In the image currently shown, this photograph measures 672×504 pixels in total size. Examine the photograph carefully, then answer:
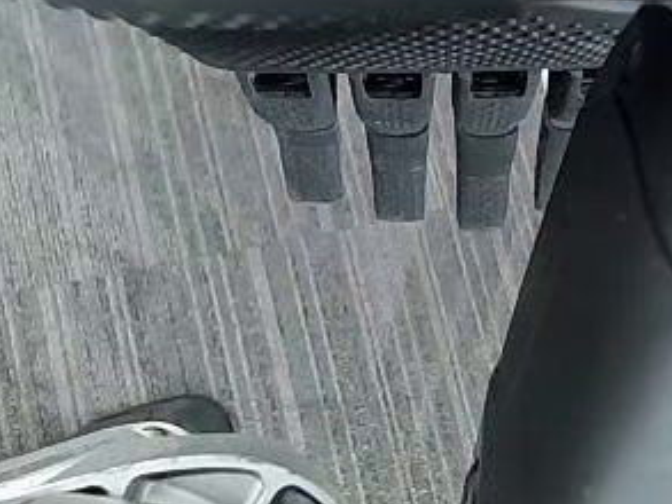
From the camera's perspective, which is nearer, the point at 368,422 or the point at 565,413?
the point at 565,413

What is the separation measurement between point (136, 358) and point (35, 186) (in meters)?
0.152

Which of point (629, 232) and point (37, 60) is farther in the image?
point (37, 60)

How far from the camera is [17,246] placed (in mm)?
572

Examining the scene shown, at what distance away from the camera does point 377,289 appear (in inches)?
24.34

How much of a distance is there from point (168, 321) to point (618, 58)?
0.551 meters

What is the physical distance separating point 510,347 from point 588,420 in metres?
0.015

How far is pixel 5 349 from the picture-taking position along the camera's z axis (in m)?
0.566

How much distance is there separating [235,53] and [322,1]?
28 millimetres

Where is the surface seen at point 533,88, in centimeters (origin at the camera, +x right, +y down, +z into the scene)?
(3.1, -2.6, 10.6)

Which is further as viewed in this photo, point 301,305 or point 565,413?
point 301,305

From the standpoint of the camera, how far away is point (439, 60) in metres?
0.089

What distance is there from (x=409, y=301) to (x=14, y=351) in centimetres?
30.1

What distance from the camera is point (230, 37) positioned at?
0.086 m

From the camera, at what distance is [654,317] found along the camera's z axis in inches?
2.19

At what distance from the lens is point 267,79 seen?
11.7cm

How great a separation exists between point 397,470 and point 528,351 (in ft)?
1.858

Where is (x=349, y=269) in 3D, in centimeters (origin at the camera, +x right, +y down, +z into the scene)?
(1.3, 1.4, 61.5)

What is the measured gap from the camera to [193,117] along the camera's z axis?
0.600 metres

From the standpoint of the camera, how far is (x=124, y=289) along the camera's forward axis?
22.94 inches

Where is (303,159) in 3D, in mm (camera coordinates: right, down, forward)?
(-7, -21, 154)
